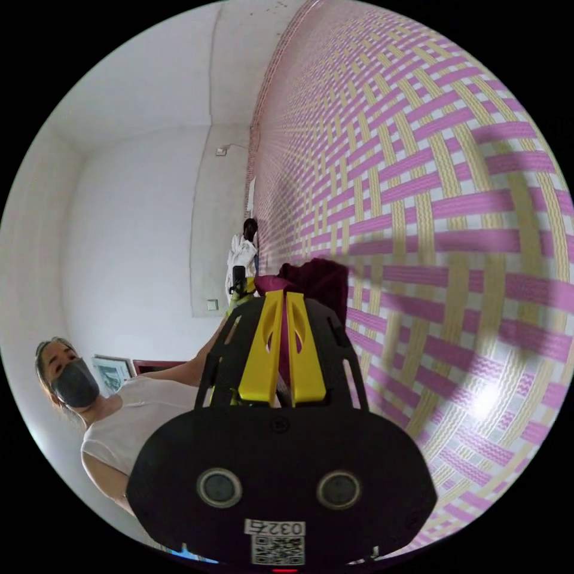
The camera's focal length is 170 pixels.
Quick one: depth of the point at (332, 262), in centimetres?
22.3 centimetres

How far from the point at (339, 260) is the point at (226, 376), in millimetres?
193 millimetres

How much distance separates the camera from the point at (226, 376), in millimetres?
64 millimetres

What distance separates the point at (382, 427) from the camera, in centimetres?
4.1 centimetres

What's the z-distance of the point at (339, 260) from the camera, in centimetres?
21.2 centimetres

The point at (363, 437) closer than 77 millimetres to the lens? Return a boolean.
true

